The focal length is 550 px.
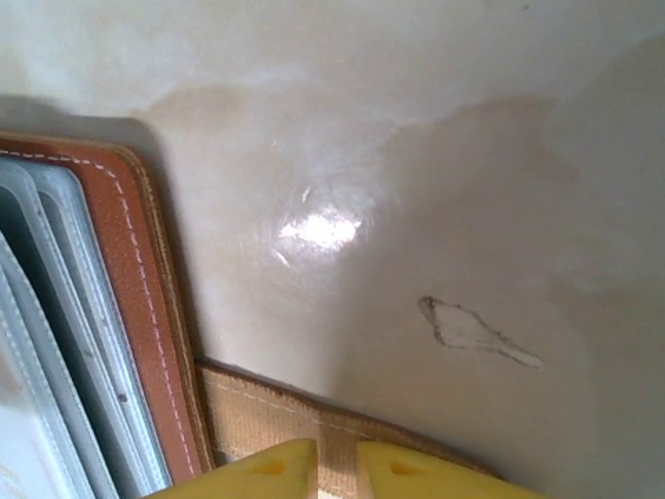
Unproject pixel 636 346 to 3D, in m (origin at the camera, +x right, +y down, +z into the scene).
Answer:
(0.035, 0.011, 0.062)

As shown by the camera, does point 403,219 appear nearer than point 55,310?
Yes

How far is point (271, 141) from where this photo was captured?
0.232 ft

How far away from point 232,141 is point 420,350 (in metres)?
0.039

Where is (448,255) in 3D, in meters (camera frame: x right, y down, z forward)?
(0.014, 0.001, 0.067)

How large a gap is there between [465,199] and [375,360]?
3.0cm

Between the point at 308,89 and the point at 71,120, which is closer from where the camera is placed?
the point at 308,89

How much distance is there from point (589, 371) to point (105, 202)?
0.070m

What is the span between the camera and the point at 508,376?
0.234 feet

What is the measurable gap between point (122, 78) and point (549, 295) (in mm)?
64

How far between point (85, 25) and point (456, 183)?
2.19 inches

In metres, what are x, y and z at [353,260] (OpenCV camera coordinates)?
(0.003, 0.002, 0.074)

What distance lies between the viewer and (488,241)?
0.064 m

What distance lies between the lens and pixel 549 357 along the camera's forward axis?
0.221 feet

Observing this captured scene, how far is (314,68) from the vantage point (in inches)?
2.50

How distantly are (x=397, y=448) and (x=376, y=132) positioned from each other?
0.161ft

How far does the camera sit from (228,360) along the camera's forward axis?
0.316ft

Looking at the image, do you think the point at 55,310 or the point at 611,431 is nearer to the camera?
the point at 611,431

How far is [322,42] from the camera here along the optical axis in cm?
6.2

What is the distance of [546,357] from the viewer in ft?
0.221

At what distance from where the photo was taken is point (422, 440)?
84 mm
